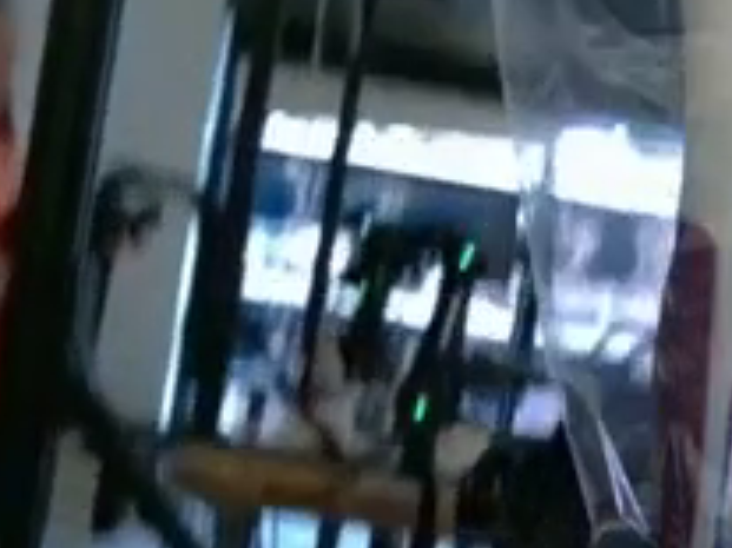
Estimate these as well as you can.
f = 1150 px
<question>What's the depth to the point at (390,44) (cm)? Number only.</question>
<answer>433.8</answer>
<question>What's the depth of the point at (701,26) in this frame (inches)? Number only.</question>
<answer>3.7</answer>
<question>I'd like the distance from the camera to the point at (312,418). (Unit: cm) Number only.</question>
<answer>218.7</answer>
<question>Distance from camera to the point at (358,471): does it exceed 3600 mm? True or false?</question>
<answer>False.</answer>
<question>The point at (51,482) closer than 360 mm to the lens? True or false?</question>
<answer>False.</answer>
